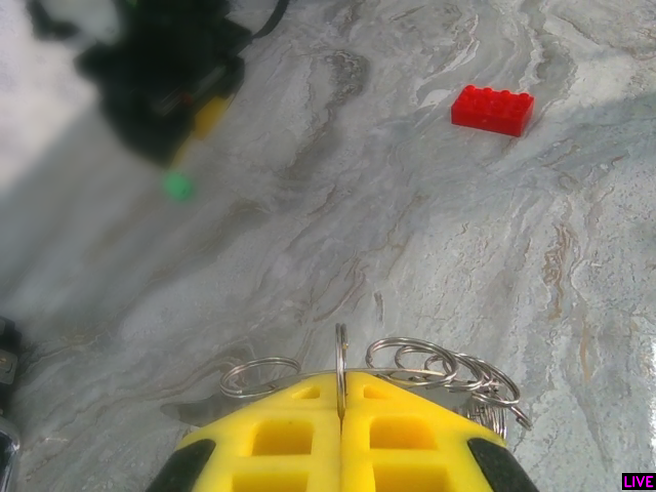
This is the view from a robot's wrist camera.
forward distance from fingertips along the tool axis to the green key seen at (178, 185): 343 millimeters
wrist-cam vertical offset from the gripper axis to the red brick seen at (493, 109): Up: 29 millimeters
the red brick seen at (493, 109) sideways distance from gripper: Right: 136 millimeters
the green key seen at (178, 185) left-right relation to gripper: Left
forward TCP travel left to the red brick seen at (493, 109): 301 millimeters
